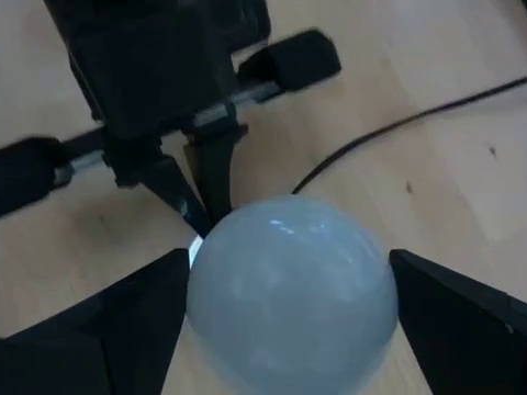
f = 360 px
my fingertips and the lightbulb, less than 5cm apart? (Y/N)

Y

